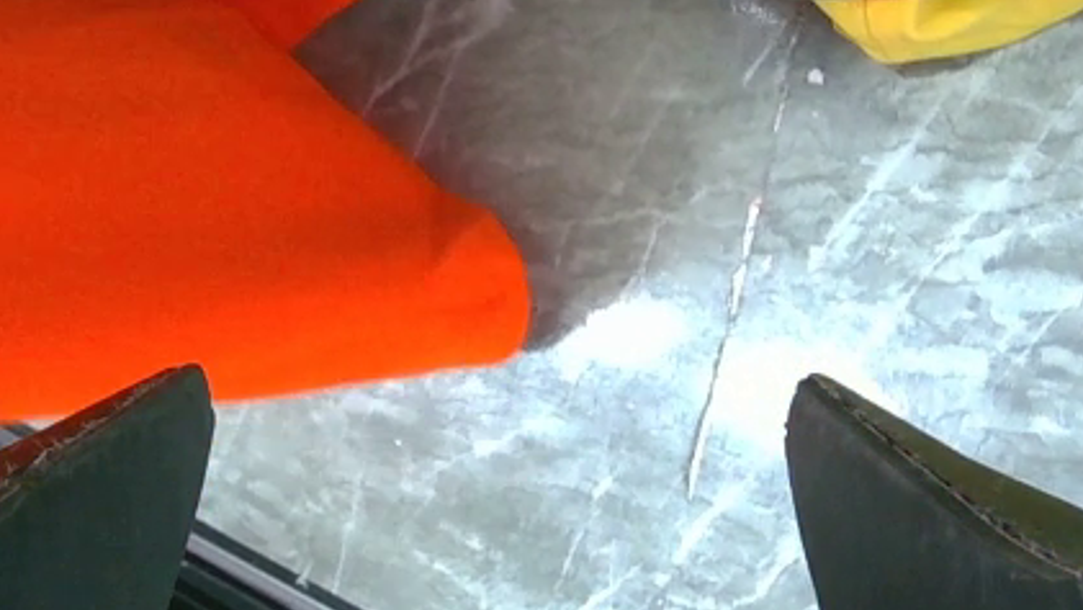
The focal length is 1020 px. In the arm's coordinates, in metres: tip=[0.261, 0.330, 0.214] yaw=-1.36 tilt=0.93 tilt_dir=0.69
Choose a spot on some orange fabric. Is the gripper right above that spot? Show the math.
Orange fabric: pixel (11, 158)
Spot straight below the gripper: (850, 282)
Gap right in the picture ≈ -0.128 m
Gap up in the picture ≈ 0.037 m
Picture right, in the arm's axes = (cos(yaw), sin(yaw)) = (cos(-1.36), sin(-1.36)) = (0.209, -0.978)
Picture up, in the arm's axes = (-sin(yaw), cos(yaw)) = (0.978, 0.209)
Move = gap right × picture right + gap up × picture up = -0.128 × (0.209, -0.978) + 0.037 × (0.978, 0.209) = (0.009, 0.133) m
New position = tip + move = (0.261, 0.330) + (0.009, 0.133) = (0.270, 0.463) m
Distance to move = √(0.009² + 0.133²) = 0.133 m
Lined up (within 0.02 m)? 0.133 ≥ 0.02, so no
